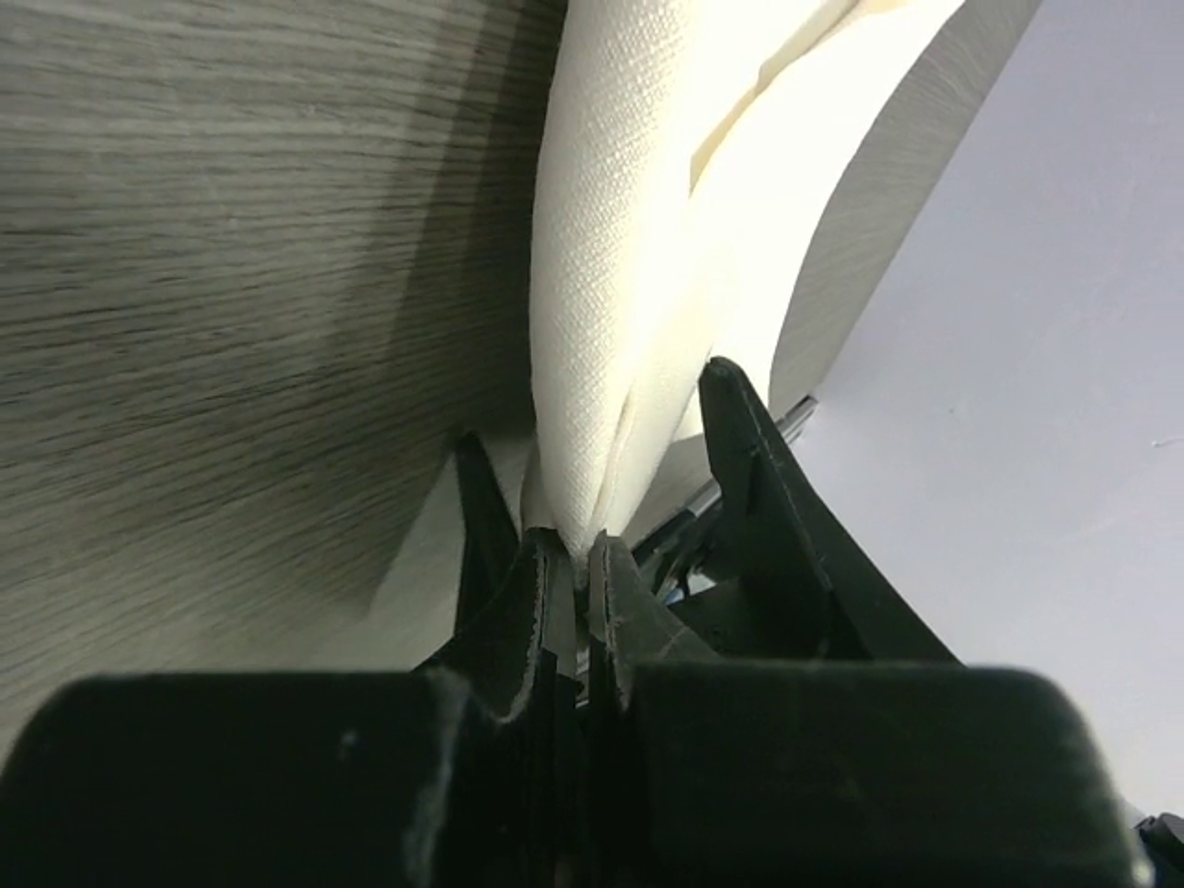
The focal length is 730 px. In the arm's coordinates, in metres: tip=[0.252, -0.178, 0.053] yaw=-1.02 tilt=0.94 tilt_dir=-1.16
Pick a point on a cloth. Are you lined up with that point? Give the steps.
Cloth: pixel (631, 300)
Going straight down, the gripper lands at: (529, 504)
Offset right in the image ~ 0.028 m
Offset up in the image ~ 0.040 m
Image right, in the arm's axes = (cos(yaw), sin(yaw)) = (cos(-1.02), sin(-1.02)) = (0.523, -0.852)
Image up, in the arm's axes = (-sin(yaw), cos(yaw)) = (0.852, 0.523)
Move = offset right * image right + offset up * image up = 0.028 * (0.523, -0.852) + 0.040 * (0.852, 0.523) = (0.049, -0.003) m
Target = tip + move = (0.252, -0.178) + (0.049, -0.003) = (0.301, -0.181) m
Length of the move = sqrt(0.049**2 + (-0.003)**2) = 0.049 m
Lined up (within 0.02 m)? 0.049 >= 0.02, so no
